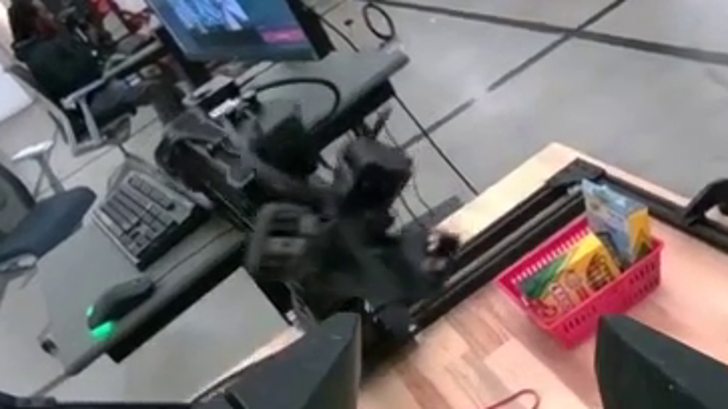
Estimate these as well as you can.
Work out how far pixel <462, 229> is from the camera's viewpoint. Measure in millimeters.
Pixel <462, 229> sits about 922 mm away.
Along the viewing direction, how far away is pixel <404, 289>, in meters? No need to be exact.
It's roughly 0.51 m from the lens.
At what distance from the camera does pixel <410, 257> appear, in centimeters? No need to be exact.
It's 52 cm away.
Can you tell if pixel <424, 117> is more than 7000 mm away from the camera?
no
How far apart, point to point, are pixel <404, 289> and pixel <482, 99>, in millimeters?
Approximately 3000 mm.
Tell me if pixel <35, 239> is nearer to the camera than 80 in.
no
